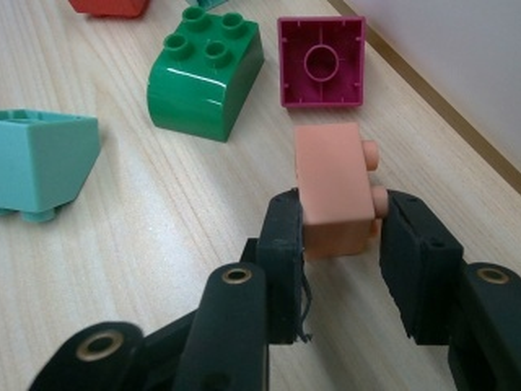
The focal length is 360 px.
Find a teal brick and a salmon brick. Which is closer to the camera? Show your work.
Teal brick: at (26, 158), depth ≈ 11.0 cm
Salmon brick: at (334, 183), depth ≈ 8.7 cm
Depths: 8.7 < 11.0
Closer to the camera: salmon brick
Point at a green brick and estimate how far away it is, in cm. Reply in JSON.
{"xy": [204, 69], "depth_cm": 13.1}
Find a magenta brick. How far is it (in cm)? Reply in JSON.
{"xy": [321, 61], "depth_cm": 13.7}
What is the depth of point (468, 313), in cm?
6.4
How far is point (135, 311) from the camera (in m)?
0.112
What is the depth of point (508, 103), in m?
0.108
